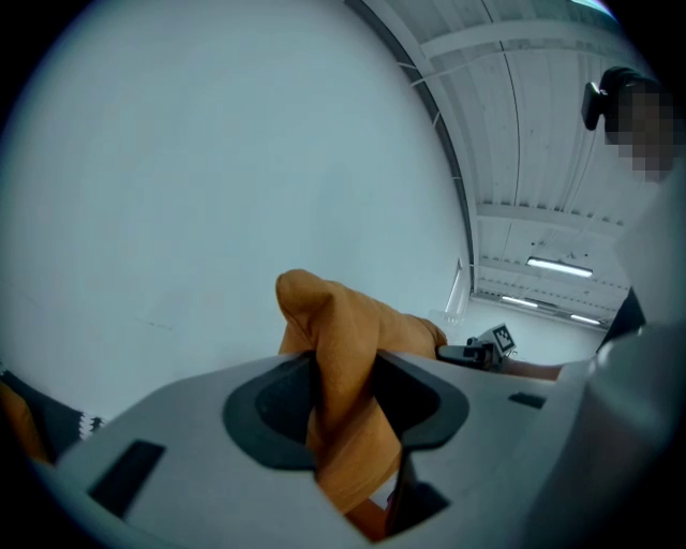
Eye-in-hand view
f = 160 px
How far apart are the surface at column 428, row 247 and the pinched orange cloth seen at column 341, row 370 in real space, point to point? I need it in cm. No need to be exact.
116 centimetres.

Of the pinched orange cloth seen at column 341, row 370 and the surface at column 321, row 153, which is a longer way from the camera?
The surface at column 321, row 153.

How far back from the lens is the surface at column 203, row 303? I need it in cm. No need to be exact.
28 centimetres.

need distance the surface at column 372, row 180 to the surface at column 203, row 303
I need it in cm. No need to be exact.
65 centimetres.

